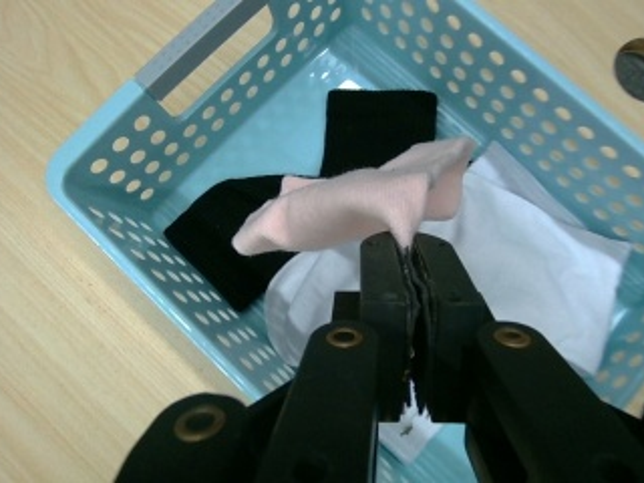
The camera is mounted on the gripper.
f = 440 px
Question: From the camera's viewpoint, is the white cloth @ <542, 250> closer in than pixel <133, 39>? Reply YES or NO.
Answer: YES

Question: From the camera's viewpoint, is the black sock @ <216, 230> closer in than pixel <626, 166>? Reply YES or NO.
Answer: NO

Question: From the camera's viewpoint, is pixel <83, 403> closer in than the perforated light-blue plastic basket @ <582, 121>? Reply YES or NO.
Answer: NO

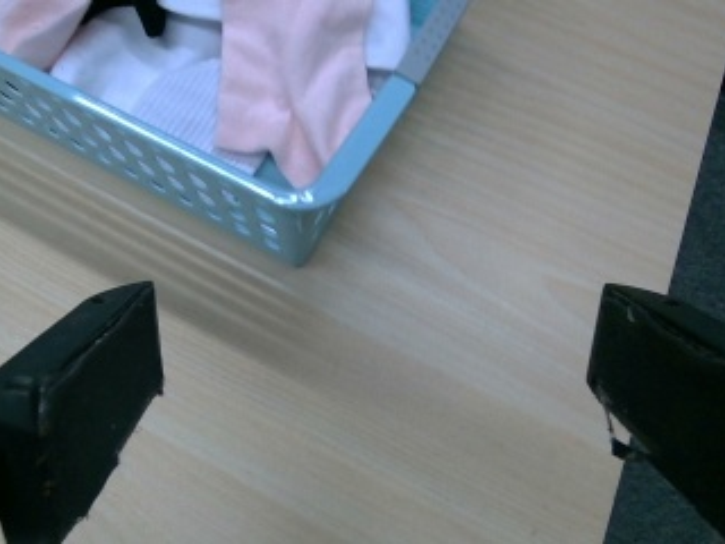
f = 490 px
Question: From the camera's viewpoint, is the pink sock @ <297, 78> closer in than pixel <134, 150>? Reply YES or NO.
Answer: NO

